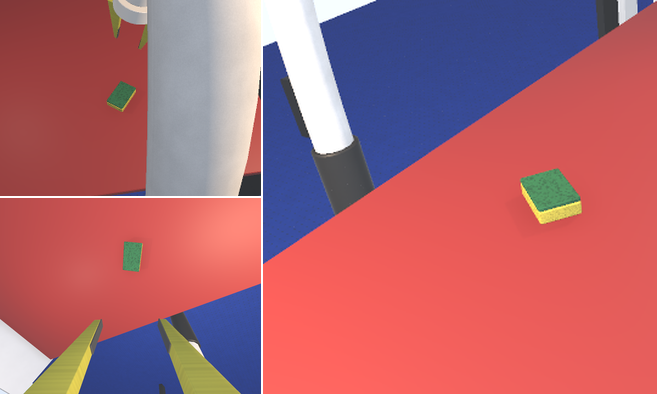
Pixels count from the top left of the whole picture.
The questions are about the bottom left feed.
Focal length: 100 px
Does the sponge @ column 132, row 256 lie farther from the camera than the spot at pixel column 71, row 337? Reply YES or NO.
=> NO
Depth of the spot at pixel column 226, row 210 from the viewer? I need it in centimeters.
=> About 25.8 cm from the camera.
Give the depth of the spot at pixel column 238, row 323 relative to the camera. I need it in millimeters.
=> Roughly 1074 mm from the viewpoint.
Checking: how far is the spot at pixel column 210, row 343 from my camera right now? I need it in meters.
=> The depth is 1.253 m.
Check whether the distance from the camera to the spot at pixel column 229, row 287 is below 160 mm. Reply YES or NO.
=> NO
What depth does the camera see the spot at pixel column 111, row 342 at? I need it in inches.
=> The spot at pixel column 111, row 342 sits about 61.3 in away.
